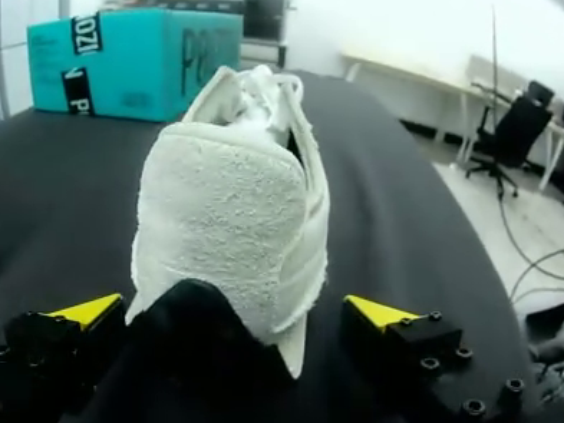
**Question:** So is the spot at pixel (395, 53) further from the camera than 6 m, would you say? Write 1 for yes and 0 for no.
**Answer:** 0

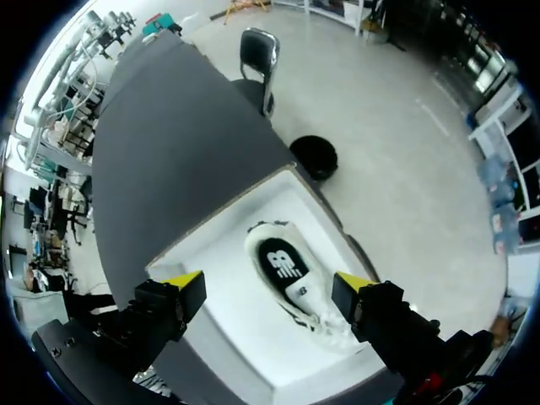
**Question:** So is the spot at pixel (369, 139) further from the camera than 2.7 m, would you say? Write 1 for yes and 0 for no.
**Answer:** 0

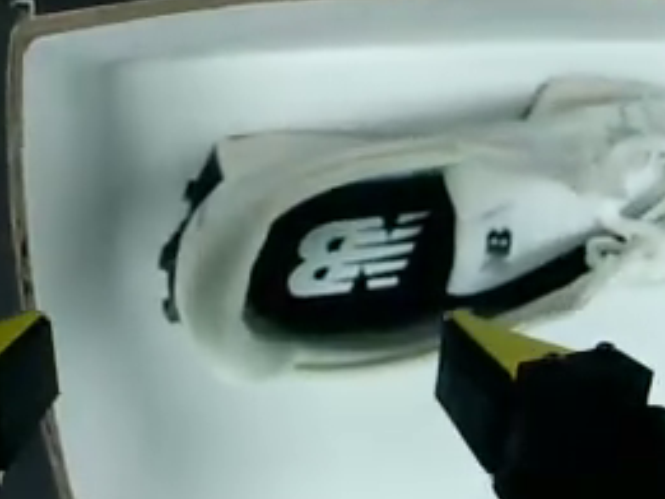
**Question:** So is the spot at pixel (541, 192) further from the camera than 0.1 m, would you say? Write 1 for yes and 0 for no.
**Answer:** 1

